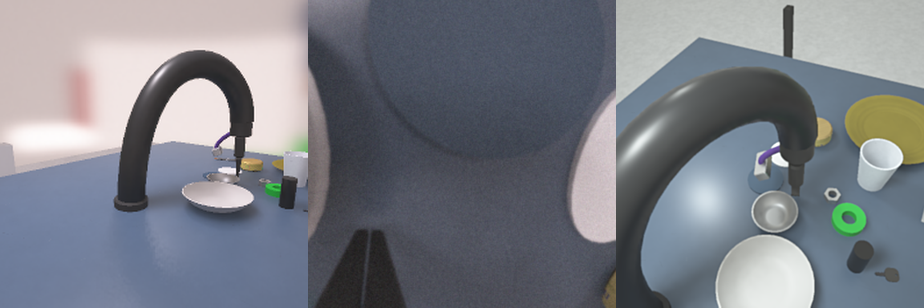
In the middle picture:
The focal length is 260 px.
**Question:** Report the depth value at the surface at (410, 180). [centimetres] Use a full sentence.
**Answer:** The z-distance from the camera to the surface at (410, 180) is 9.7 cm.

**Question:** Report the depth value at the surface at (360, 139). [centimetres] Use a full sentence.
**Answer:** The surface at (360, 139) has a depth from the camera of 8.7 cm.

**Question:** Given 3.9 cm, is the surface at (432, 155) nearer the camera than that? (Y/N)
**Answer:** N

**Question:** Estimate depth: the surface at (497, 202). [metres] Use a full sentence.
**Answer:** The range from the camera to the surface at (497, 202) is 0.110 m.

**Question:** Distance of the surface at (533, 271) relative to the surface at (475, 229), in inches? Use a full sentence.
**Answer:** The distance from the surface at (475, 229) to the surface at (533, 271) is 2.0 in.

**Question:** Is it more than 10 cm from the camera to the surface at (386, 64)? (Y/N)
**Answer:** N

